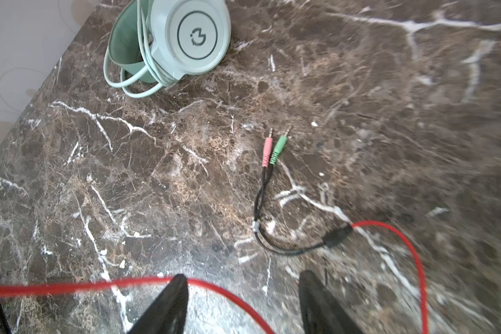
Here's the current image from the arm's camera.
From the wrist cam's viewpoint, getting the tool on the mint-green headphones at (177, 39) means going up.
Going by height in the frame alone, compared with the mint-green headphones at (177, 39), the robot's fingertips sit lower.
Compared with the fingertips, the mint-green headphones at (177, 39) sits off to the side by 7.7 centimeters to the left.
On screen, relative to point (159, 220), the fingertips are lower.
